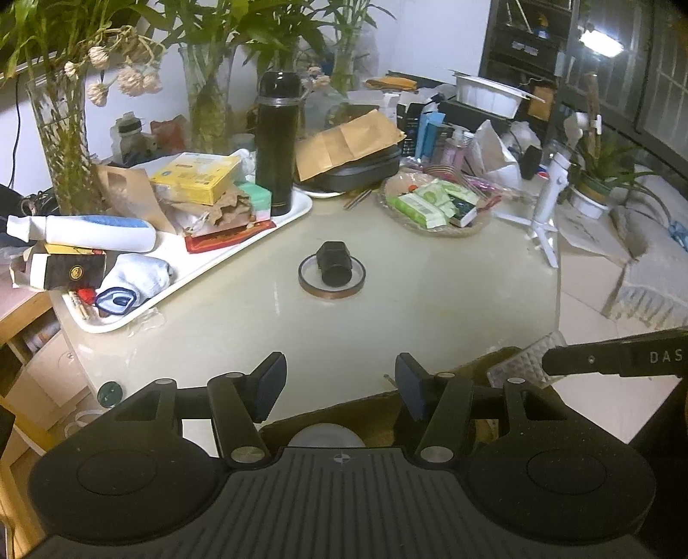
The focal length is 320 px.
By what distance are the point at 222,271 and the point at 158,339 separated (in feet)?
0.436

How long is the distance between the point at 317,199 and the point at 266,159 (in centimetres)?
15.1

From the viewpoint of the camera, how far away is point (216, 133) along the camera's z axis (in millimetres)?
479

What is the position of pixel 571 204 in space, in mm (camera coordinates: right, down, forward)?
(1219, -434, 1331)

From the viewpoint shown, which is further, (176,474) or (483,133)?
(483,133)

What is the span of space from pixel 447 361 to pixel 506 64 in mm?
1376

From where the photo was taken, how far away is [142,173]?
0.338m

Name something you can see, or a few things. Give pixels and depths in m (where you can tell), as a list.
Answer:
- brown cardboard box [379,413]: 0.224 m
- small black cylinder [333,267]: 0.386 m
- black flask [277,142]: 0.446 m
- brown tape ring [305,284]
- white tripod [546,215]: 0.554 m
- white tray [297,215]: 0.498 m

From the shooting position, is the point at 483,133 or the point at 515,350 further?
the point at 483,133

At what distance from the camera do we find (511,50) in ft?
3.041

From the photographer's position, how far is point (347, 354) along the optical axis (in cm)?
33.0

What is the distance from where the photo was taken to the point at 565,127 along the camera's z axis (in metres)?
0.482

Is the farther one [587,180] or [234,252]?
[587,180]

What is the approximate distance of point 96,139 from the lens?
0.625 m

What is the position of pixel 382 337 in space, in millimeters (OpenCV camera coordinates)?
(46, 57, 353)

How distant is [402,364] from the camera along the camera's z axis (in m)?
0.124

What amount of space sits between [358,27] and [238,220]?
64.3 centimetres

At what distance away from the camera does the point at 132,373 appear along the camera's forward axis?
269 millimetres
